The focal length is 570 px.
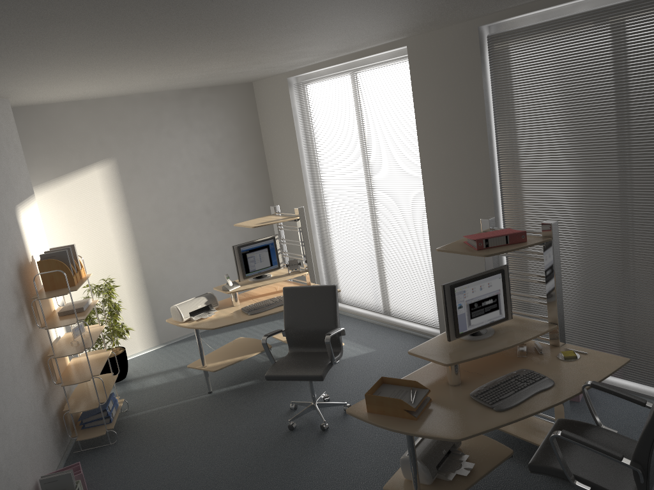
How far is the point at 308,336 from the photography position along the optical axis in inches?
189

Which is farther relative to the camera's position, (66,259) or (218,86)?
(218,86)

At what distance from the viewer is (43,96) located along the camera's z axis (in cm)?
520

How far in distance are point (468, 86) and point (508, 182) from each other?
88cm

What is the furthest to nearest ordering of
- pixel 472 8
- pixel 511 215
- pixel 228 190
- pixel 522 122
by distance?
pixel 228 190
pixel 511 215
pixel 522 122
pixel 472 8

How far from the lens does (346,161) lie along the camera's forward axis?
6.40m

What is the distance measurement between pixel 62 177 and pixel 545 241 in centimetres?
500

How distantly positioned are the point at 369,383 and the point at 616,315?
214 centimetres

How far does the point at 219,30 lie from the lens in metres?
3.27

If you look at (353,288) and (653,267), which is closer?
(653,267)

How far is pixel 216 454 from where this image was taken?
14.5ft

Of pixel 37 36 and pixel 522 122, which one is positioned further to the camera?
pixel 522 122

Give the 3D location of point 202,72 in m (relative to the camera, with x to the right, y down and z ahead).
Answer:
(-1.17, -1.62, 5.31)

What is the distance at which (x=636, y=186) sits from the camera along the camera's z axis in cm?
396

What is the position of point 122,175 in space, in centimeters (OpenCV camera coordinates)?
(-234, -79, 649)

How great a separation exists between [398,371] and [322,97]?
328 cm

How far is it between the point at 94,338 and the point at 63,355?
34 cm

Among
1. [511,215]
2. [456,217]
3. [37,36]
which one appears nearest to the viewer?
[37,36]

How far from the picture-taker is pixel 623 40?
12.4 ft

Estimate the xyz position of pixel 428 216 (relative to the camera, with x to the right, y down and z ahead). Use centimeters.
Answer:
(99, -28, 551)

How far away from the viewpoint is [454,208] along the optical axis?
5.23 metres

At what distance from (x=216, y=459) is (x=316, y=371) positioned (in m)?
1.02

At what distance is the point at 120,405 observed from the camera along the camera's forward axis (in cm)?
522
